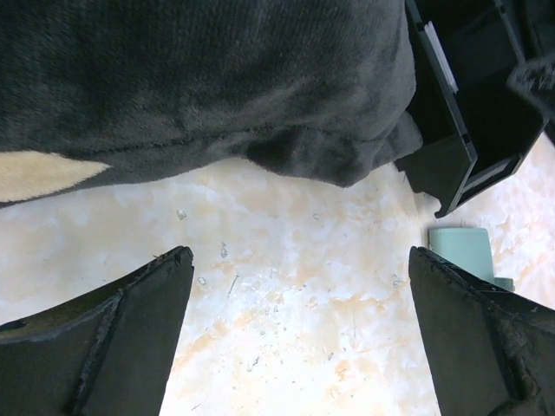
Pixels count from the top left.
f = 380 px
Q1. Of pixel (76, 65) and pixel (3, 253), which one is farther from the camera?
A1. pixel (3, 253)

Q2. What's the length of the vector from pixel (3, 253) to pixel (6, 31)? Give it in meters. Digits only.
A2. 0.159

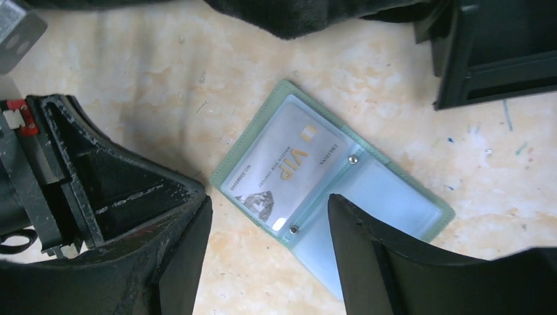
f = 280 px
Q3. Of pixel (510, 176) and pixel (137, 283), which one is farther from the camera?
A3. pixel (510, 176)

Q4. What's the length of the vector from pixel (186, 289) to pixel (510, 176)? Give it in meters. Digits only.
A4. 0.217

